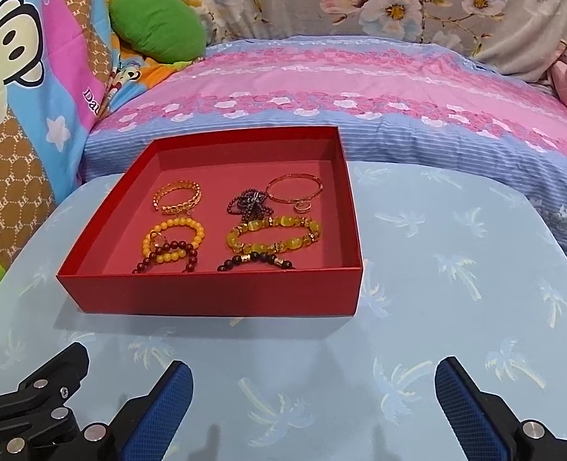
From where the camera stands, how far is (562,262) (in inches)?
9.70

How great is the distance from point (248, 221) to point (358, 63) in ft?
2.194

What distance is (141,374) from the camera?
19.9 centimetres

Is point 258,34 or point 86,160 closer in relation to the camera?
point 86,160

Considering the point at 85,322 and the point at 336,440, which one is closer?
the point at 336,440

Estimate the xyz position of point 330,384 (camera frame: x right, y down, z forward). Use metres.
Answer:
(0.029, 0.097, 0.186)

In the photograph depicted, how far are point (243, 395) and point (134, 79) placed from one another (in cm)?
74.4

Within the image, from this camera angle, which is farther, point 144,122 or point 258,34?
point 258,34

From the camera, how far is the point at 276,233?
11.88 inches

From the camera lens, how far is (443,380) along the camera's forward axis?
3.51 inches

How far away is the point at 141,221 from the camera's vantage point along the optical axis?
33.8 centimetres

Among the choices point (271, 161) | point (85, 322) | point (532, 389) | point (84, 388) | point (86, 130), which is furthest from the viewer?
point (86, 130)

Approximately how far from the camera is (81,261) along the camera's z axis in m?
0.250

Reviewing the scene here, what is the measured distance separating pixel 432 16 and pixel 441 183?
92.0cm

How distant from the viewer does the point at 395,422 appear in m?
0.161

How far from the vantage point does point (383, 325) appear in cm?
21.6

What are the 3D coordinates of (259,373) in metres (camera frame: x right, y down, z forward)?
(-0.017, 0.093, 0.196)

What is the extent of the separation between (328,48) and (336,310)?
0.912 m

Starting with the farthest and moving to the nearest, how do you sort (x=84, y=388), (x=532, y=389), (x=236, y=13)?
1. (x=236, y=13)
2. (x=84, y=388)
3. (x=532, y=389)

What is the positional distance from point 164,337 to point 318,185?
8.98 inches

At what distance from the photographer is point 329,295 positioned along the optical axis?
8.29 inches

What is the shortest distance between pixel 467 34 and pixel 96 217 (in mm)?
1225

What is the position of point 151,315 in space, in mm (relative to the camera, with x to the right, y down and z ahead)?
(-107, 65, 239)
